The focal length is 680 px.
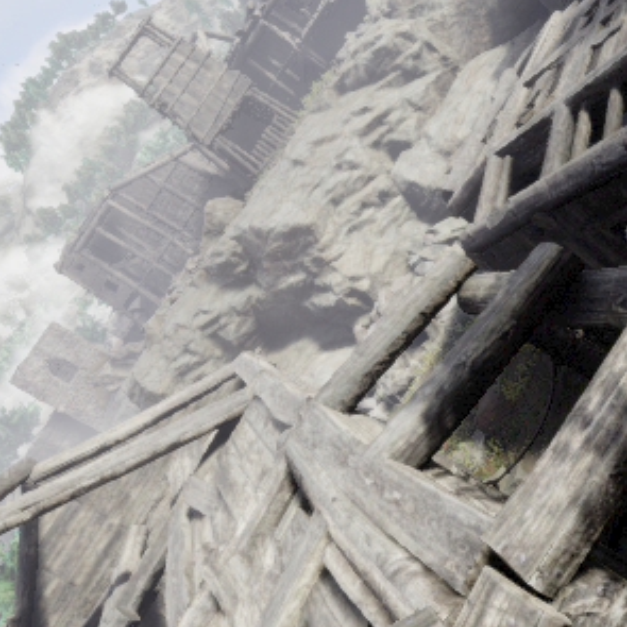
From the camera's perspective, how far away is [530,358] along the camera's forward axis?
14.7 metres

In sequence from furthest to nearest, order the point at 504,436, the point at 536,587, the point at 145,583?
the point at 504,436 > the point at 145,583 > the point at 536,587

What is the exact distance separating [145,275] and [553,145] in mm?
44294

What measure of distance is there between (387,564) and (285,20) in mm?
38199

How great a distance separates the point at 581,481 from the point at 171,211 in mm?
51552

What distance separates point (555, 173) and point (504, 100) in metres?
5.93

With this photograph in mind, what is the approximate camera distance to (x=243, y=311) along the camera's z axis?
2584 cm

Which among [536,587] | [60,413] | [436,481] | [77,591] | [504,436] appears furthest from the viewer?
[60,413]

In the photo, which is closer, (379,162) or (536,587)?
(536,587)

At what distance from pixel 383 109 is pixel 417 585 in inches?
903

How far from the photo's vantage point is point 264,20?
125 ft

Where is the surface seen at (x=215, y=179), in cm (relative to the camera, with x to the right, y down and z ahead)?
(-722, -1019, 5130)

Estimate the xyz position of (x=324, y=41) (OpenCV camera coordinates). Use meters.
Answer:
(0.60, -15.64, 37.83)

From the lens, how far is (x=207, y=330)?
26.4 metres

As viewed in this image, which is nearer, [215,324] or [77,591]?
[77,591]

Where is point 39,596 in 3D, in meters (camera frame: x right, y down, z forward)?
(-5.83, 6.01, 16.10)

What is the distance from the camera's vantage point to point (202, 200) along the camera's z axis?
2051 inches

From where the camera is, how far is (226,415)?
12.0 m

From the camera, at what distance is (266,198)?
25381mm

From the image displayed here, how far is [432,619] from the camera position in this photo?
3181 mm

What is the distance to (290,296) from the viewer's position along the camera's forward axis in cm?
2495

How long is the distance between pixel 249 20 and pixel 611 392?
38.4 meters

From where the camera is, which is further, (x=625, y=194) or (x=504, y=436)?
(x=504, y=436)
